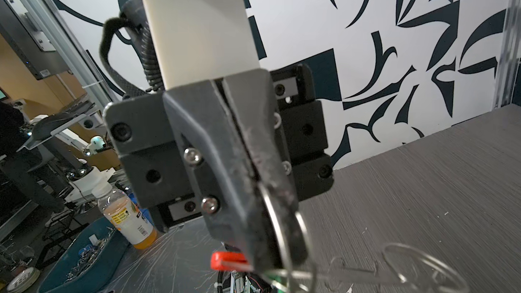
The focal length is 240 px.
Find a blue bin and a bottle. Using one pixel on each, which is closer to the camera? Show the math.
Blue bin: pixel (63, 292), depth ≈ 55.7 cm
Bottle: pixel (118, 207), depth ≈ 61.5 cm
Compare the depths: 55.7 < 61.5
Closer to the camera: blue bin
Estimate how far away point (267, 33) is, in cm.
57.0
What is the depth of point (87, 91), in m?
0.550
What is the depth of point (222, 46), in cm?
11.3
